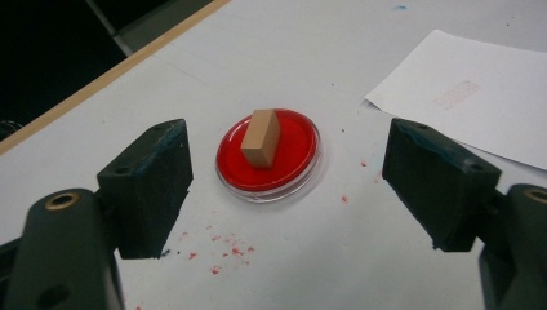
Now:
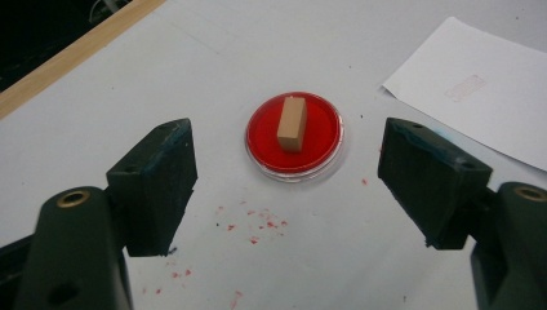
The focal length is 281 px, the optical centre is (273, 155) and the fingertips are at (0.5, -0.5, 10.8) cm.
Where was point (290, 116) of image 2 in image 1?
[257, 127]
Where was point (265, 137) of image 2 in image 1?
[235, 155]
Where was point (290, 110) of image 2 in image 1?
[257, 121]
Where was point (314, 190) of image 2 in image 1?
[287, 211]
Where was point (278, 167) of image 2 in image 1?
[246, 185]
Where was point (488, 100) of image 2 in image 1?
[483, 104]
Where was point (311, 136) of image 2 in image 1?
[283, 150]
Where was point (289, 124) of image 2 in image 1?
[255, 135]
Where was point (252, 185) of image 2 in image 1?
[220, 208]
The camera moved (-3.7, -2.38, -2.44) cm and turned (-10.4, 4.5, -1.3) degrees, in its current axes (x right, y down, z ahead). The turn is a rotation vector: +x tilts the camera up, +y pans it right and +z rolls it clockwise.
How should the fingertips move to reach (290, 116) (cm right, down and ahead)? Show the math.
Same point in image 1: (257, 127)
Lens distortion: small
Without the rotation = (257, 127) rotated by (10.4, -4.5, 1.3) degrees = (235, 73)
Shift in x = 235 - 290 = -55 px
Pixels from centre = 235 - 273 = -38 px
Depth = (focal length * move right - pixels from centre * move ahead) / shift = (281 * (-3.7) - (-38) * (-2.44)) / (-55) = (-1039.7 - 92.72) / (-55) = -1132.42 / (-55) = 20.6 cm
Right of the camera = (x - centre x) * depth / focal length = (290 - 273) * 20.6 / 281 = 1.2 cm
Down from the camera = (y - centre y) * depth / focal length = (116 - 155) * 20.6 / 281 = -2.9 cm
Offset = (right, down, depth) - fingertips = (1.2, -2.9, 20.6) - (0.5, -0.5, 10.8) = (0.7, -2.4, 9.8) cm
Would the fingertips close on that exact spot? no
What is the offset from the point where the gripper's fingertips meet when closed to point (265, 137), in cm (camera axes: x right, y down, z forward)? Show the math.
Same point in image 1: (235, 155)
Lens distortion: small
Without the rotation = (235, 155) rotated by (10.4, -4.5, 1.3) degrees = (212, 102)
Shift in x = 212 - 265 = -53 px
Pixels from centre = 212 - 273 = -61 px
Depth = (focal length * move right - pixels from centre * move ahead) / shift = (281 * (-3.7) - (-61) * (-2.44)) / (-53) = (-1039.7 - 148.84) / (-53) = -1188.54 / (-53) = 22.4 cm
Right of the camera = (x - centre x) * depth / focal length = (265 - 273) * 22.4 / 281 = -0.6 cm
Down from the camera = (y - centre y) * depth / focal length = (137 - 155) * 22.4 / 281 = -1.4 cm
Offset = (right, down, depth) - fingertips = (-0.6, -1.4, 22.4) - (0.5, -0.5, 10.8) = (-1.1, -0.9, 11.6) cm
Would the fingertips close on that exact spot? no
